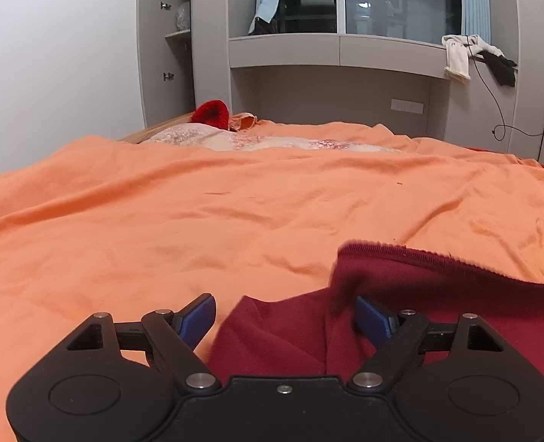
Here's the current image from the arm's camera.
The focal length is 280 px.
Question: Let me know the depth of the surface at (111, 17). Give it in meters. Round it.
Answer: 1.2

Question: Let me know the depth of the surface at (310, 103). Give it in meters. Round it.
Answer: 2.1

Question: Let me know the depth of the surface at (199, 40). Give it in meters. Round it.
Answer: 1.6

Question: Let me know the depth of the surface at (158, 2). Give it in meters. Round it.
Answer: 1.5

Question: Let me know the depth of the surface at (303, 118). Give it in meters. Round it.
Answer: 2.2

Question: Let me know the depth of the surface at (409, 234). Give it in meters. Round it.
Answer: 0.3

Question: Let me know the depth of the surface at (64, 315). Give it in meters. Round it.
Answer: 0.2

